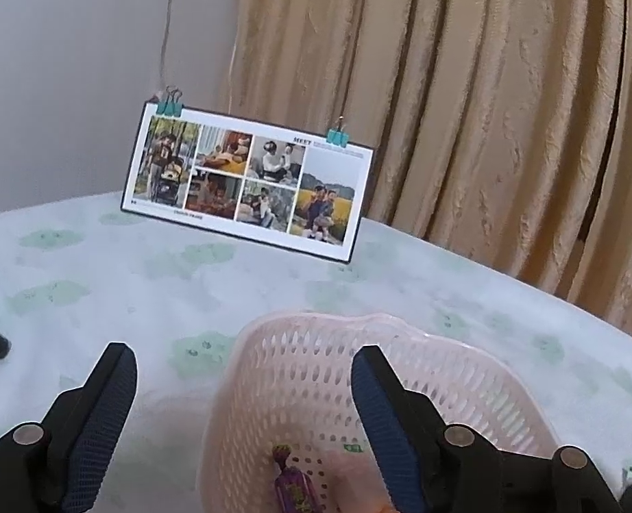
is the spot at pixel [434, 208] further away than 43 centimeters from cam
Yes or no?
Yes
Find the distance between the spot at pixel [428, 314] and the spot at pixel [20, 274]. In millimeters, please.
Just about 393 millimeters.
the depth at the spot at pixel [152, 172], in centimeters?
The depth is 47 centimeters.
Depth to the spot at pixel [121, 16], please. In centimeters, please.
Its depth is about 80 centimeters.
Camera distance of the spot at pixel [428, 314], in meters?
It's 0.43 meters away.
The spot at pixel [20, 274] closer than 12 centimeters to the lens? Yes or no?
No
